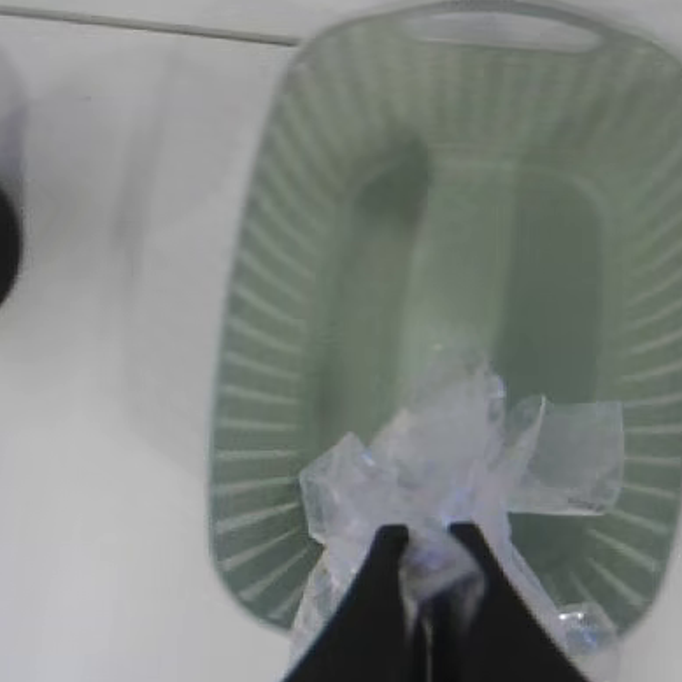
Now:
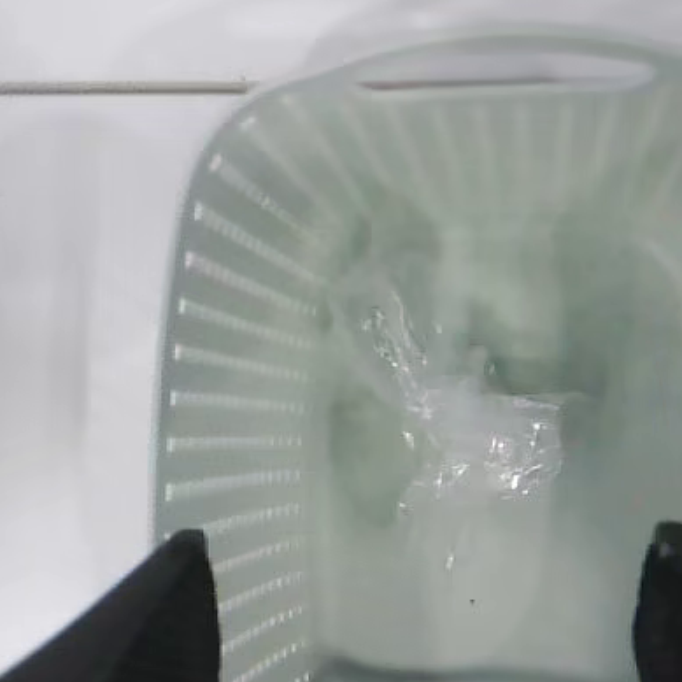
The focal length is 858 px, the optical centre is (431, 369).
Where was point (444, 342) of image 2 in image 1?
[431, 241]
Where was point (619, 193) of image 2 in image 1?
[569, 140]
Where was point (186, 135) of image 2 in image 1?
[246, 70]
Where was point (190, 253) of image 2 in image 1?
[267, 130]
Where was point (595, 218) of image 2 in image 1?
[550, 159]
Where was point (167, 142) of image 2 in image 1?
[230, 73]
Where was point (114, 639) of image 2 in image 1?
on the gripper
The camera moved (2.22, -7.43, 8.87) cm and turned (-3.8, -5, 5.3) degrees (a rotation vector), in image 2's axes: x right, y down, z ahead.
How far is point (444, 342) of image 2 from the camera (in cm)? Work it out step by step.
In image 1: (431, 241)
Lens distortion: small
With the camera's turn undone = (431, 241) rotated by (3.8, 5, -5.3) degrees = (492, 179)
Parallax in y = 179 - 342 = -163 px
Pixels from centre = 179 - 369 = -190 px
Depth = (focal length × move down - pixels from centre × move ahead) / parallax = (858 × (-7.43) - (-190) × 8.87) / (-163) = (-6374.94 - (-1685.3)) / (-163) = -4689.64 / (-163) = 28.8 cm
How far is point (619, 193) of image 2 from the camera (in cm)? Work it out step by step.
In image 1: (569, 140)
Lens distortion: small
With the camera's turn undone = (569, 140) rotated by (3.8, 5, -5.3) degrees = (625, 57)
Parallax in y = 57 - 193 = -136 px
Pixels from centre = 57 - 369 = -312 px
Depth = (focal length × move down - pixels from centre × move ahead) / parallax = (858 × (-7.43) - (-312) × 8.87) / (-136) = (-6374.94 - (-2767.44)) / (-136) = -3607.5 / (-136) = 26.5 cm
